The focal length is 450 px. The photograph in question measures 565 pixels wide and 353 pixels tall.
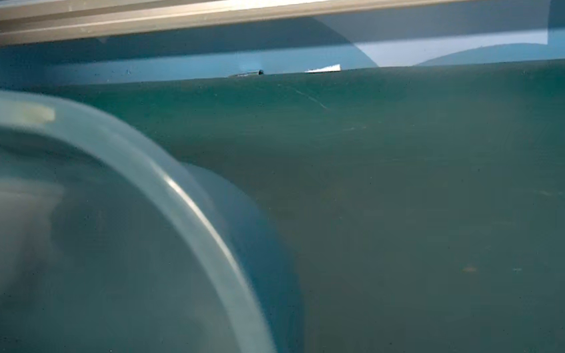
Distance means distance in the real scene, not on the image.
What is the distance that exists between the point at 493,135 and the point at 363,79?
4.20 inches

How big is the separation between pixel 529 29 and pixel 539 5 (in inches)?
0.60

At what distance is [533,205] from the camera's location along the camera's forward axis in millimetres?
241

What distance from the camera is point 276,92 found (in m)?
0.36

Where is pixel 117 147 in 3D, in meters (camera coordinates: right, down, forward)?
(-0.027, -0.004, 0.071)

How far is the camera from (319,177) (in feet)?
0.94

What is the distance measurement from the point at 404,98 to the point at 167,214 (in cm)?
28.5

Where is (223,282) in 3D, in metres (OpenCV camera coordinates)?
(-0.009, 0.015, 0.068)

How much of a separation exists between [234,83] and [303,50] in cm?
6.3

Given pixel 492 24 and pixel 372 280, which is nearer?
pixel 372 280

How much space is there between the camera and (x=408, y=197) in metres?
0.26

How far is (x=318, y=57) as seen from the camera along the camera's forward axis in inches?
14.95

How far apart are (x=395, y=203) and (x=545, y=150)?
91 mm

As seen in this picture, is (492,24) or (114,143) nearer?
(114,143)

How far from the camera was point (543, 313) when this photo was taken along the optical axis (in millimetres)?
198

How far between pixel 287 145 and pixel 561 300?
0.18 meters

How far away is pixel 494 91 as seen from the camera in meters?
0.32

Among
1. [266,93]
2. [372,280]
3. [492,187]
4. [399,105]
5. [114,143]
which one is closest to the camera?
[114,143]

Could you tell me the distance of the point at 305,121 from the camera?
0.33 metres

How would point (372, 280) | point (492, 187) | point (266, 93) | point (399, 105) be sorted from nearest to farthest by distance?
point (372, 280) < point (492, 187) < point (399, 105) < point (266, 93)

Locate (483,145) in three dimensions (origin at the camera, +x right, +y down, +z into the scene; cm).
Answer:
(11.9, -1.6, 28.0)

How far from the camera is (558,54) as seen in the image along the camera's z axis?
0.34 metres
